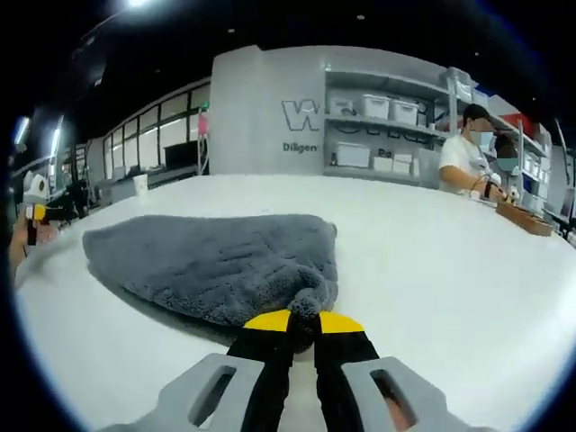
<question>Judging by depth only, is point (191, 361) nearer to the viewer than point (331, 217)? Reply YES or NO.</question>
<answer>YES</answer>
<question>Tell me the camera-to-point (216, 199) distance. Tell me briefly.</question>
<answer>Looks like 19 inches.</answer>
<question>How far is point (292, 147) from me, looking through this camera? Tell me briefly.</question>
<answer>I'd say 96 inches.</answer>
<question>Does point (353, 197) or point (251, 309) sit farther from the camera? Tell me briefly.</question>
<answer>I'd go with point (353, 197).</answer>
